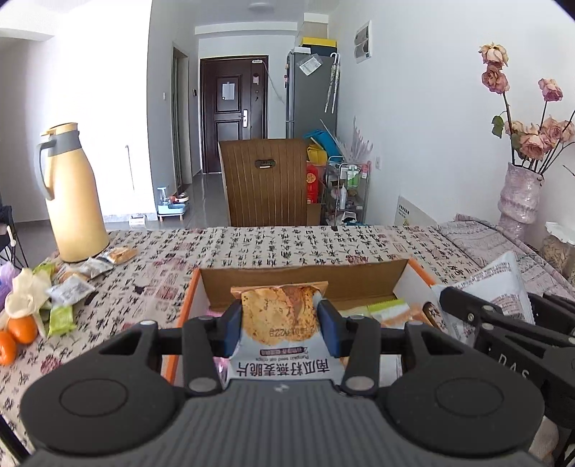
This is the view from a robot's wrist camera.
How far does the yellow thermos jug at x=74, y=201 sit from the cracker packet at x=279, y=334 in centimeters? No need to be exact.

57 centimeters.

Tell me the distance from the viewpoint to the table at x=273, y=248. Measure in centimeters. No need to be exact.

57 centimeters.

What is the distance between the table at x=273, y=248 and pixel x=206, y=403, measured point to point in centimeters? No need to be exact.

52 centimeters.

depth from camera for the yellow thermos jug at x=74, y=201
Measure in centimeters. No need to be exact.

45 centimeters.

